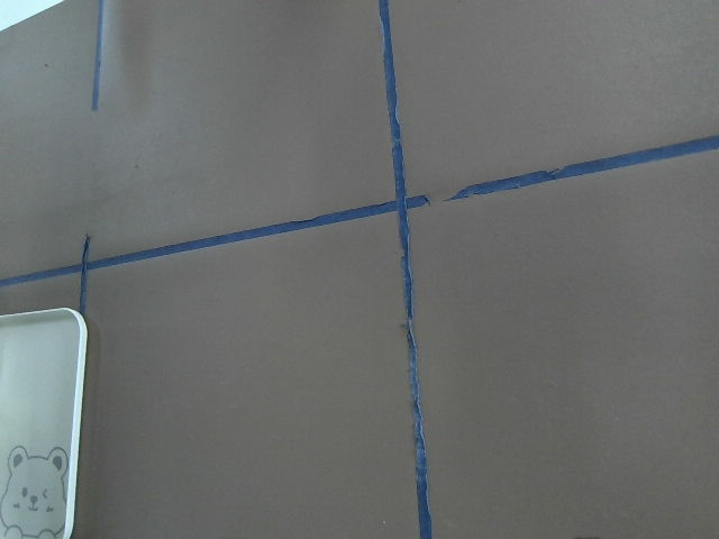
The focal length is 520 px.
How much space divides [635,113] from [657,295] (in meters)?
0.143

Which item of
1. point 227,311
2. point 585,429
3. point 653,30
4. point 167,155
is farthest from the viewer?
point 167,155

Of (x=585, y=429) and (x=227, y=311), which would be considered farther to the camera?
(x=227, y=311)

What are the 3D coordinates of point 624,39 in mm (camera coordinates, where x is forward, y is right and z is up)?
(416, 211, 183)

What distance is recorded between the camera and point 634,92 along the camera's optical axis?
40.5 cm

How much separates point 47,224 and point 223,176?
274 millimetres

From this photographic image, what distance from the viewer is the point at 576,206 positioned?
0.407 meters

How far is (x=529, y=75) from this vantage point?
442mm

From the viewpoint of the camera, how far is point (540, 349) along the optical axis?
399mm

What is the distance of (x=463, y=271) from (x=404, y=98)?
0.576 ft

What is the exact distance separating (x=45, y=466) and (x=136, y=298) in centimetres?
21.8

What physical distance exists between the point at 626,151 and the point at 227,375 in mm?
404

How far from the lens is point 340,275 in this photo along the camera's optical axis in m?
0.479

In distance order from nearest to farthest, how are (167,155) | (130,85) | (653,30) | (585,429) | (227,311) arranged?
(585,429)
(653,30)
(227,311)
(167,155)
(130,85)

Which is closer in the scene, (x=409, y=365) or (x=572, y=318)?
(x=572, y=318)

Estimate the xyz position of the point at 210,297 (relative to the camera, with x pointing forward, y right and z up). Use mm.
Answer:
(536, -155, -30)

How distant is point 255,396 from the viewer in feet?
1.616

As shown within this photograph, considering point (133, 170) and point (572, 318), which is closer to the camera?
point (572, 318)

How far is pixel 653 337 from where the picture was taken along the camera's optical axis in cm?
37.1

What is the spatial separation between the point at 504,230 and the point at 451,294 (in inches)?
2.70

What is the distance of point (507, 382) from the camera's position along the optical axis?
0.404 meters

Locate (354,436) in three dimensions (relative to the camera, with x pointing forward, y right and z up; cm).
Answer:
(44.6, -0.5, -14.5)

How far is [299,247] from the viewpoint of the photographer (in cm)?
50.3
